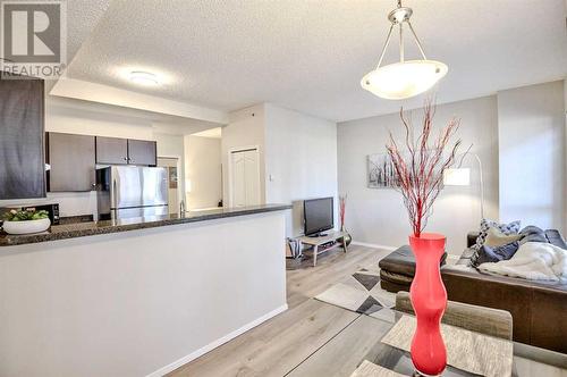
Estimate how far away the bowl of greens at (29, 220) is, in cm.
151.3
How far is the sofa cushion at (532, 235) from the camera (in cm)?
272.3
